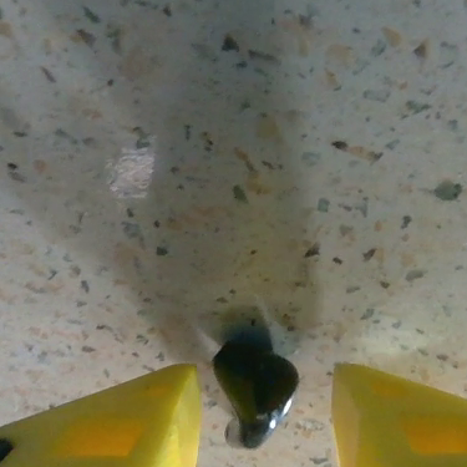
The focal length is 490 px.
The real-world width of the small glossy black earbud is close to 13 millimeters.
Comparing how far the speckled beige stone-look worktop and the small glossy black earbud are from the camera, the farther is the small glossy black earbud.
